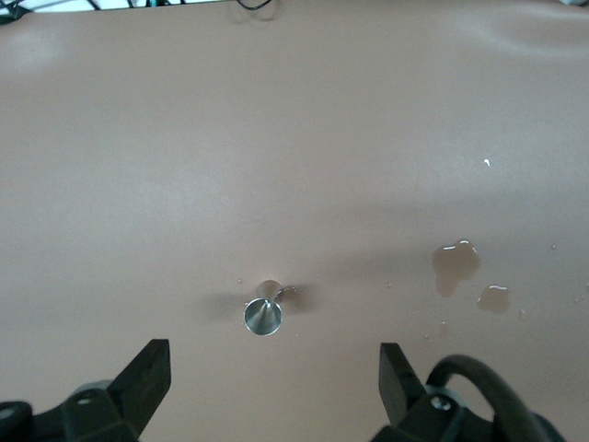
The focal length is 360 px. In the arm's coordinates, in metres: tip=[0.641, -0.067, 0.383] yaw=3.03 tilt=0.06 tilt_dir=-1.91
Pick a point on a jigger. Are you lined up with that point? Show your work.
Jigger: at (264, 311)
Spot straight below the gripper: (288, 257)
Offset right in the image ~ -0.029 m
Offset up in the image ~ -0.057 m
Image right, in the arm's axes = (cos(yaw), sin(yaw)) = (cos(3.03), sin(3.03)) = (-0.994, 0.111)
Image up, in the arm's axes = (-sin(yaw), cos(yaw)) = (-0.111, -0.994)
Move = offset right * image right + offset up * image up = -0.029 * (-0.994, 0.111) + (-0.057) * (-0.111, -0.994) = (0.035, 0.053) m
Goal = tip + move = (0.641, -0.067) + (0.035, 0.053) = (0.676, -0.014) m
Distance to move = sqrt(0.035**2 + 0.053**2) = 0.064 m
Lined up (within 0.02 m)? 0.064 >= 0.02, so no
